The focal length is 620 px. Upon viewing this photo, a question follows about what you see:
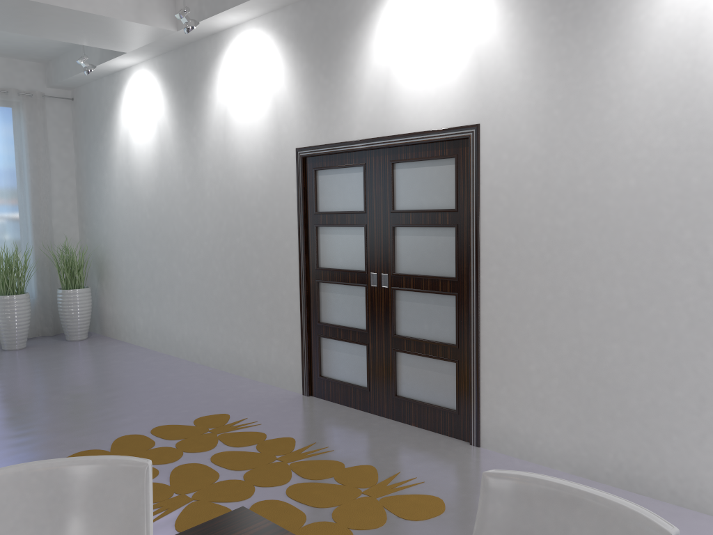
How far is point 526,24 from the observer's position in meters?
3.55

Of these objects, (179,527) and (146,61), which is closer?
(179,527)

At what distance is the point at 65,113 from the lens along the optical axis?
8120 mm

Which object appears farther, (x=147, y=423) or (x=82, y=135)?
(x=82, y=135)

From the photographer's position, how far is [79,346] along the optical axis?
7354 millimetres

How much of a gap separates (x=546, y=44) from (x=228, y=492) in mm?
3060

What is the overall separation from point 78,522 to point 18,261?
687cm

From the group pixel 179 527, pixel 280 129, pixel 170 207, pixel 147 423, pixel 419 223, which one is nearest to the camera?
pixel 179 527

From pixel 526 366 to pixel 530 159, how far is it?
4.05 ft

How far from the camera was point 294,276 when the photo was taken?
5.19 metres

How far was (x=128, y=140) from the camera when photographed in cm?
710

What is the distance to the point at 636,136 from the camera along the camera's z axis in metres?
3.17

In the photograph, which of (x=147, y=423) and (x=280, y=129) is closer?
(x=147, y=423)

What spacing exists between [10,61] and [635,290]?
7.70m

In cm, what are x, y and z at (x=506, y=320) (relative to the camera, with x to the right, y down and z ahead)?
(92, 33, 379)

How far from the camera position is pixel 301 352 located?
5182 millimetres

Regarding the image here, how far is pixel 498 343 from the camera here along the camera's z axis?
12.6ft

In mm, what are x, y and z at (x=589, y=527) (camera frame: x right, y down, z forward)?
(589, 658, 1562)

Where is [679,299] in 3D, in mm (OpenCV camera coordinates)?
(1613, 162, 3086)

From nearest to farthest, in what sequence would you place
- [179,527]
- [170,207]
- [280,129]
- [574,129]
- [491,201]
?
1. [179,527]
2. [574,129]
3. [491,201]
4. [280,129]
5. [170,207]

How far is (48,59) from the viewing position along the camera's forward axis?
7711 mm

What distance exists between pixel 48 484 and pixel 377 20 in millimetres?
3608

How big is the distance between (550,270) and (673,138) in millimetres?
945
